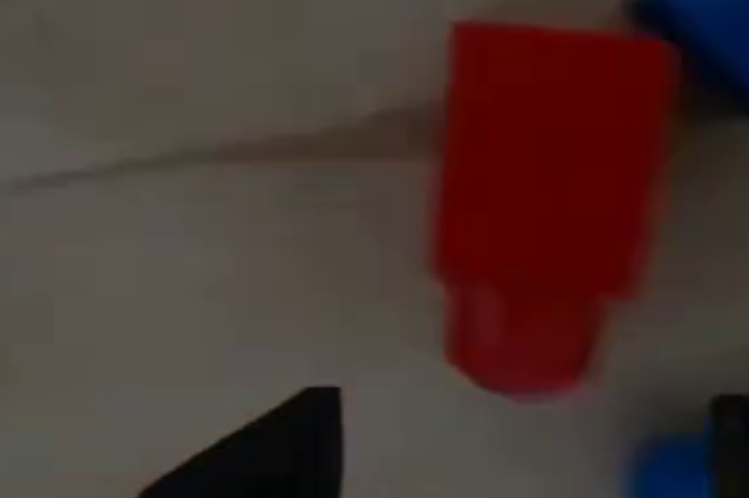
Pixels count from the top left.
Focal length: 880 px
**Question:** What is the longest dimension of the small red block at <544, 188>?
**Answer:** about 55 millimetres

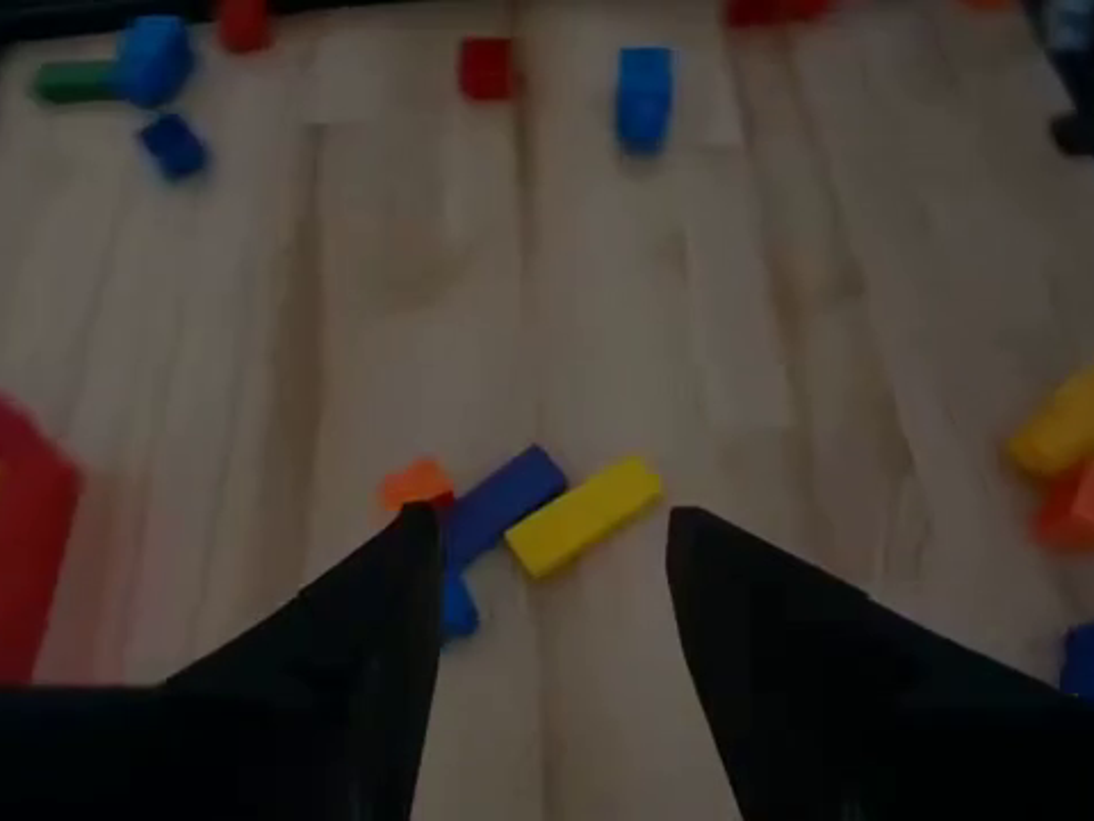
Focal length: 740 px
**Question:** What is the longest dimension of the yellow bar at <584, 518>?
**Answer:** about 76 millimetres

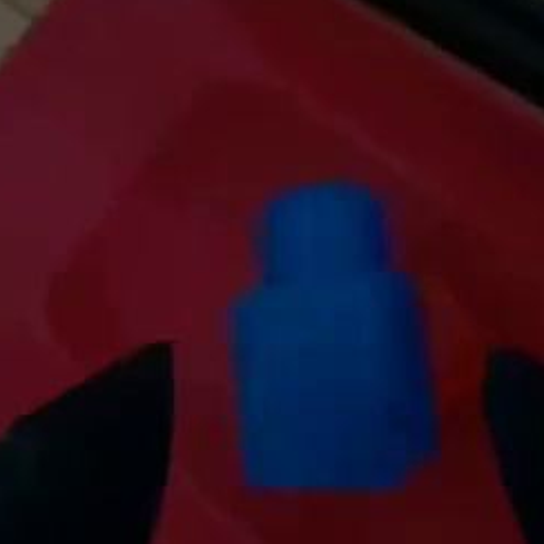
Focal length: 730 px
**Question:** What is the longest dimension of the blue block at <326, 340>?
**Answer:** about 57 millimetres

